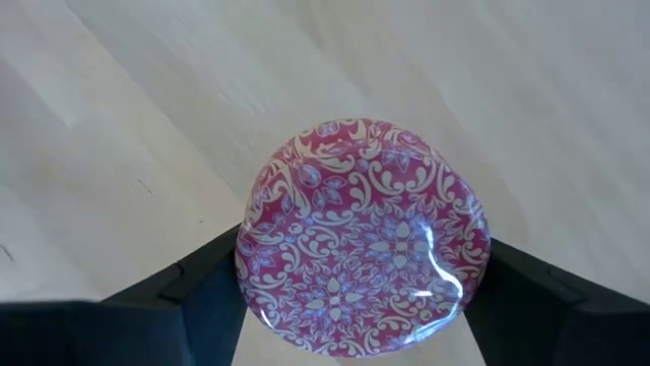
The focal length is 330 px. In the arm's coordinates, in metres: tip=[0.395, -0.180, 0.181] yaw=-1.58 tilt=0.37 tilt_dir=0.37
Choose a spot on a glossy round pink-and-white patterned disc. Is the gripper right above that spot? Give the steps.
Glossy round pink-and-white patterned disc: pixel (363, 236)
Going straight down, the gripper lands at: (355, 236)
Offset right in the picture ≈ 0.003 m
Offset up in the picture ≈ 0.006 m
Picture right, in the arm's axes = (cos(yaw), sin(yaw)) = (cos(-1.58), sin(-1.58)) = (-0.009, -1.000)
Picture up, in the arm's axes = (-sin(yaw), cos(yaw)) = (1.000, -0.009)
Move = offset right · picture right + offset up · picture up = 0.003 · (-0.009, -1.000) + 0.006 · (1.000, -0.009) = (0.006, -0.003) m
Goal = tip + move = (0.395, -0.180) + (0.006, -0.003) = (0.401, -0.183) m
Distance to move = √(0.006² + (-0.003)²) = 0.007 m
Lined up (within 0.02 m)? 0.007 < 0.02, so yes
